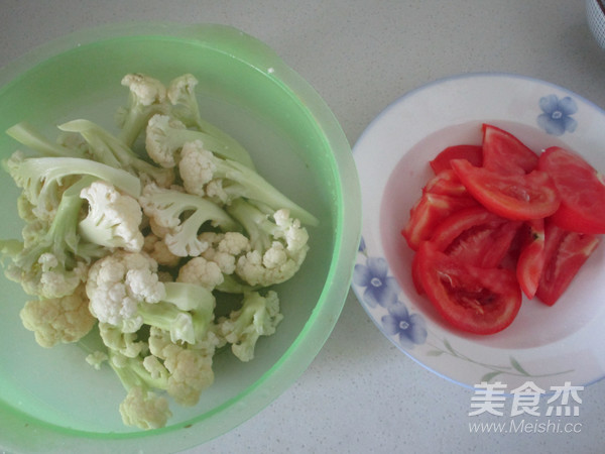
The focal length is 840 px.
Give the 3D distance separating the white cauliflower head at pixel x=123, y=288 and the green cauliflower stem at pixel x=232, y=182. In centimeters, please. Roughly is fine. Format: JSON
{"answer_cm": 10}
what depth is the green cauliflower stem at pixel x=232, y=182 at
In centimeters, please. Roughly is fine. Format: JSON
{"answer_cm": 53}
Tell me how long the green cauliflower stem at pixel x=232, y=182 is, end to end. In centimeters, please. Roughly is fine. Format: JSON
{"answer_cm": 9}
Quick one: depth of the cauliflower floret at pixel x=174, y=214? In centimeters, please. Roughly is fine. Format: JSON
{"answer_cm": 51}
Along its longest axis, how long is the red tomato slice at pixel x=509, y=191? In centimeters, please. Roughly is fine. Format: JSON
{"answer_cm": 8}
